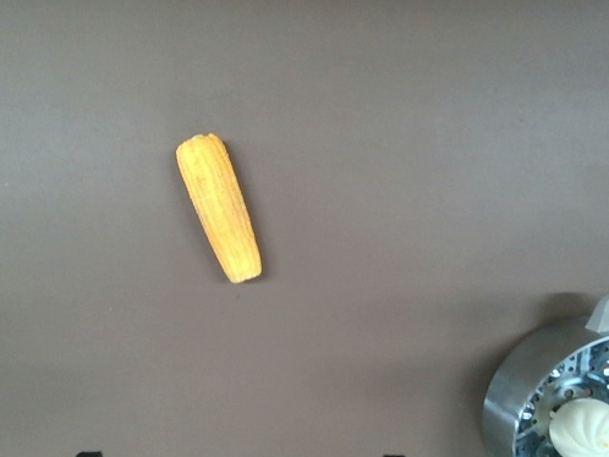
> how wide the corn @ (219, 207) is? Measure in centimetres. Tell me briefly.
The breadth of the corn @ (219, 207) is about 5.0 cm.
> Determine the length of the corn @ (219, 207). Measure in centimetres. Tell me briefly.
From one end to the other, the corn @ (219, 207) is roughly 15.4 cm.
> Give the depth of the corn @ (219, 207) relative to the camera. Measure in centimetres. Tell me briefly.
The camera is separated from the corn @ (219, 207) by 47.3 cm.
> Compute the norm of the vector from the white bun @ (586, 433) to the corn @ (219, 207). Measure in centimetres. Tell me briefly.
The distance from the white bun @ (586, 433) to the corn @ (219, 207) is 47.8 cm.
